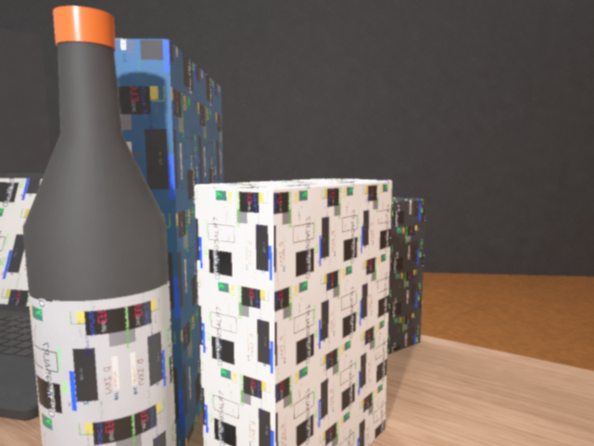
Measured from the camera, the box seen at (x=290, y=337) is 27.9 centimeters away.
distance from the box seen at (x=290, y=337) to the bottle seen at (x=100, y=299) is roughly 10.5 centimeters
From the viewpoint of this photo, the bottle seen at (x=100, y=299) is 25.8 centimeters away.
